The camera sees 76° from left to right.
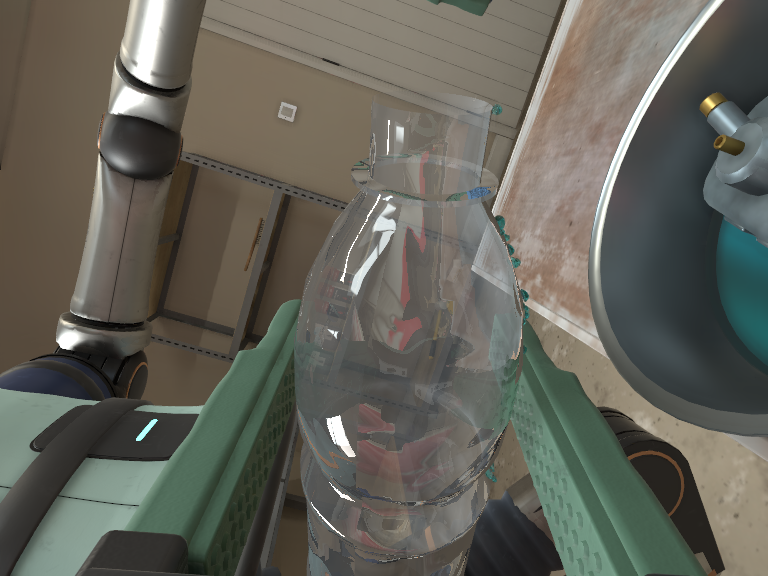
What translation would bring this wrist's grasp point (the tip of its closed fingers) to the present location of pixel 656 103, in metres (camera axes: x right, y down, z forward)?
(0.103, -0.088, 0.029)

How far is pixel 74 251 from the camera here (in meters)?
2.615

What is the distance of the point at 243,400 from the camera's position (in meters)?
0.107

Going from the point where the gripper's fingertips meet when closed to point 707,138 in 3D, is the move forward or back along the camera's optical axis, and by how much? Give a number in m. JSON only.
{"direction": "forward", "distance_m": 0.028}

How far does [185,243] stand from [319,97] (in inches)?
41.74

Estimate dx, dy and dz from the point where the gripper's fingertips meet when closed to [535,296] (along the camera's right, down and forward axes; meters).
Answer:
(0.103, -0.008, 0.187)

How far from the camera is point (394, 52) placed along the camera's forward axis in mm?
2536

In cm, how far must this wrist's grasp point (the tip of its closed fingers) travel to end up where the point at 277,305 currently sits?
265.4

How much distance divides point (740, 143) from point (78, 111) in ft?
9.808

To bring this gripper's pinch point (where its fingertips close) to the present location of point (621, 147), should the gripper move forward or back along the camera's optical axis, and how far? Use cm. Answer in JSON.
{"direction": "forward", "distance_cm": 3.9}

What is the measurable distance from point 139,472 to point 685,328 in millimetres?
339

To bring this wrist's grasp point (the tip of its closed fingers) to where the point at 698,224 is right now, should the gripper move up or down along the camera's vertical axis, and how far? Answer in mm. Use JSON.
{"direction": "up", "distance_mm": 40}

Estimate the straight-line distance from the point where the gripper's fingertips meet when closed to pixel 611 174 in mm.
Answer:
117

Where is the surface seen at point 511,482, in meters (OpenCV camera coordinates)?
(0.411, 0.627, 1.573)

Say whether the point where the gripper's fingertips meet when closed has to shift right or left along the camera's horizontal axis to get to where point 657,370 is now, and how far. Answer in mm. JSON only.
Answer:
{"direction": "right", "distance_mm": 81}

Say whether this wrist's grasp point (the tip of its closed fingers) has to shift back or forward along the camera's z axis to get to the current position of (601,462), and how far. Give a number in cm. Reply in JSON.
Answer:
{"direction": "back", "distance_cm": 7.3}

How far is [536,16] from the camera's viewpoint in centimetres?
255.0

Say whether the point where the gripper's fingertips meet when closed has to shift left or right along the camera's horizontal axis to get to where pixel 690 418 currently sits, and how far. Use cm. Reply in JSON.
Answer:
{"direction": "right", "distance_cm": 7.5}

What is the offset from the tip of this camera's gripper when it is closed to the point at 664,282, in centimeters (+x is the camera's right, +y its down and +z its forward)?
(10.4, -1.6, 2.5)

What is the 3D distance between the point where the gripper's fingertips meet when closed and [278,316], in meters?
0.043
